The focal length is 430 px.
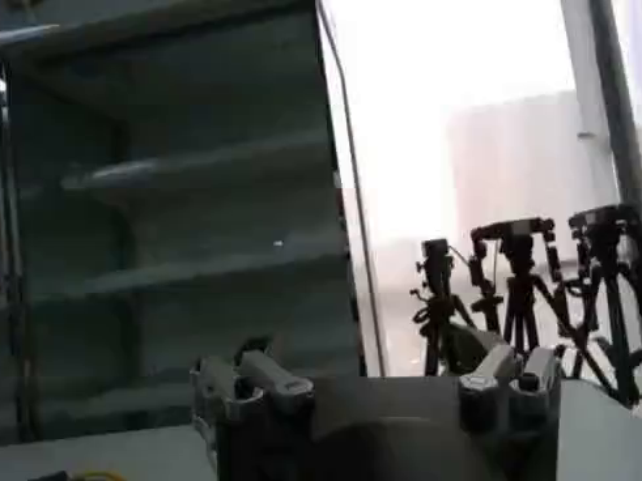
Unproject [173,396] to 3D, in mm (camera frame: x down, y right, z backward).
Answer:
(453, -425, -1290)

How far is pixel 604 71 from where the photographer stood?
1645 mm

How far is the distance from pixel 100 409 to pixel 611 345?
1.595 m

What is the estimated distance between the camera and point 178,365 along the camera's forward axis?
1.663m

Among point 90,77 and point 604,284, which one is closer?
point 604,284

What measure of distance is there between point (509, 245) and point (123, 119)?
1.552 m

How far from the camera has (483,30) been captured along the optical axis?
1755mm

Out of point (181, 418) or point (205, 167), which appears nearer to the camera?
point (205, 167)

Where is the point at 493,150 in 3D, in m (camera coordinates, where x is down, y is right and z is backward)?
(-0.365, 0.705, -1.715)

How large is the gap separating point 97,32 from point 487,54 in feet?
4.651

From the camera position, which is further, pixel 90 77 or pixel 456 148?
pixel 456 148

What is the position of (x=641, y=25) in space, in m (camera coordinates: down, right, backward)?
(-0.857, 1.273, -1.610)

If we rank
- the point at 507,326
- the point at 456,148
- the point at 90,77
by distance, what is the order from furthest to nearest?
the point at 456,148 → the point at 90,77 → the point at 507,326

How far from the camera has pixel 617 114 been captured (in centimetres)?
162.1

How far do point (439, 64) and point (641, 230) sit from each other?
41.04 inches

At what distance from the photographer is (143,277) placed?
1321mm

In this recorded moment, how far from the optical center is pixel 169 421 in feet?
5.303

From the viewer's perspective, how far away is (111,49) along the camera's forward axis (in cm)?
144.7

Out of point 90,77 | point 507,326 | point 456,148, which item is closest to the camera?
point 507,326

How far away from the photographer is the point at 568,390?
572mm

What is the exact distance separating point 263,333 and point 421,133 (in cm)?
101.2

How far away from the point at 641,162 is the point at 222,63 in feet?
5.349

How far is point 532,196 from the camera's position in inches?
66.14
